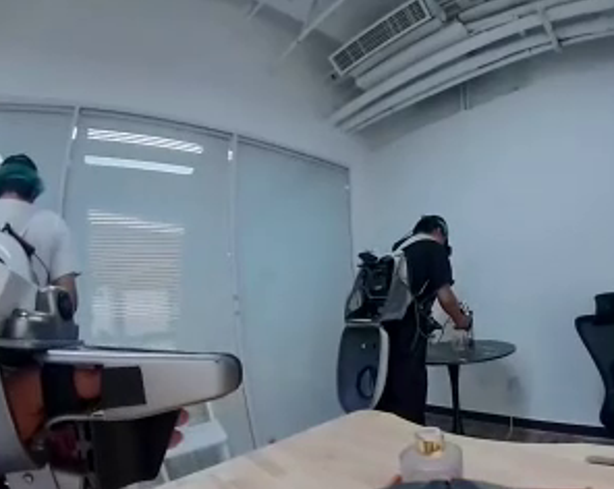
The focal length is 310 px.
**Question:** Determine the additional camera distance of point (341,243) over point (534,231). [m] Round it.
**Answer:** 1.1

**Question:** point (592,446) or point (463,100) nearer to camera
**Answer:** point (592,446)

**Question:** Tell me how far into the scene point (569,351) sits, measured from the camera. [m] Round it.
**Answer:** 1.4

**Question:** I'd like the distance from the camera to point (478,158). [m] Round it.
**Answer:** 2.2

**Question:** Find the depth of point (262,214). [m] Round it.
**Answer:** 2.5

